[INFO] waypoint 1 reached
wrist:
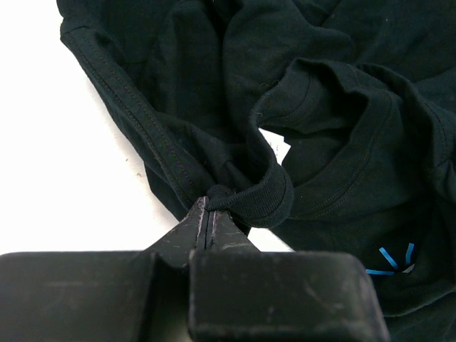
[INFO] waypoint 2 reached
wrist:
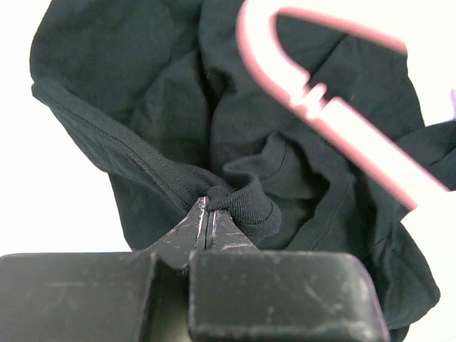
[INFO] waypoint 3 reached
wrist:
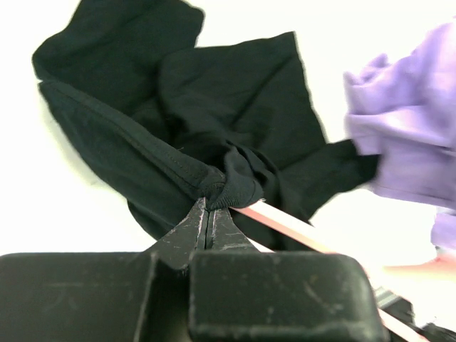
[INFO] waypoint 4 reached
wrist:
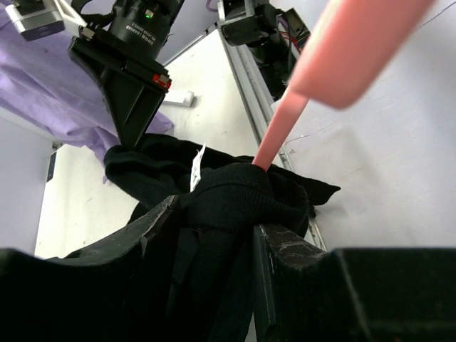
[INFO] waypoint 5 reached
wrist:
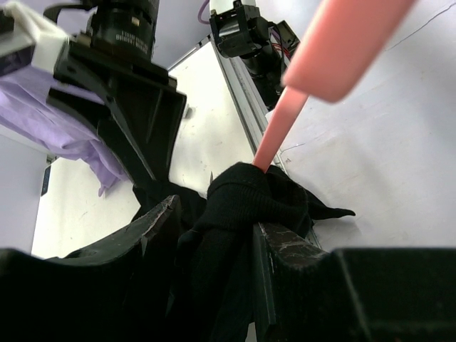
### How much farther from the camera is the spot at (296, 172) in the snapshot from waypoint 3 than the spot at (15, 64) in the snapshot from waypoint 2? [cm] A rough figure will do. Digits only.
19

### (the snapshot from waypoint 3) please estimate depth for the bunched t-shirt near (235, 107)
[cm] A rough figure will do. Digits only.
36

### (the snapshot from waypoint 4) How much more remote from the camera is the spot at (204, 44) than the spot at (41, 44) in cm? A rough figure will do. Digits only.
34

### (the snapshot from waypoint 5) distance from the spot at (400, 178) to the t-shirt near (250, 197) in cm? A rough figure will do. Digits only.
33

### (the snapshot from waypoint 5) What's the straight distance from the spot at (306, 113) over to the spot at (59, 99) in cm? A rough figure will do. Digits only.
37

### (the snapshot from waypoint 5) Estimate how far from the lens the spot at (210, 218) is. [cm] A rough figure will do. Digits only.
13

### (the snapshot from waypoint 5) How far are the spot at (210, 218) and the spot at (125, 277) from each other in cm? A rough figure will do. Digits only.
7

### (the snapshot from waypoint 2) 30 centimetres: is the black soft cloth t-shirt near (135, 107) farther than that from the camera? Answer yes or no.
No

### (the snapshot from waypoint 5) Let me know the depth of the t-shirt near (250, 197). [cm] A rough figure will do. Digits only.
12

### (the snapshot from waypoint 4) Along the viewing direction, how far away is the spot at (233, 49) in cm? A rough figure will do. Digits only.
64

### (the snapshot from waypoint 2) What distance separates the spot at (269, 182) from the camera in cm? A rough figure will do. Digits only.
22

